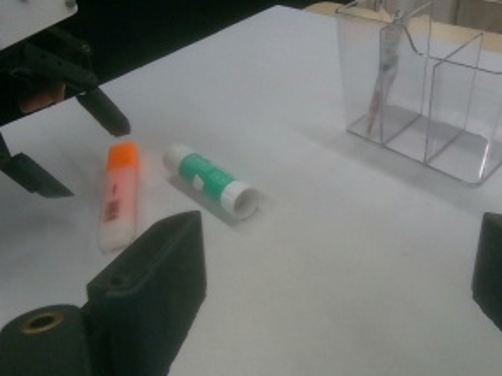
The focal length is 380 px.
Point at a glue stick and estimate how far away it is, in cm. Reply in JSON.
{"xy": [209, 180], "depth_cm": 27.5}
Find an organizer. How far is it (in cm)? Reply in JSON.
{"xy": [440, 66], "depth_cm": 22.7}
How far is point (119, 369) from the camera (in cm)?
6.5
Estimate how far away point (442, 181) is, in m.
0.28
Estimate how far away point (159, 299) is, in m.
0.07
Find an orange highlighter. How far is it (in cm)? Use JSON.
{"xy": [118, 216], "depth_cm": 27.4}
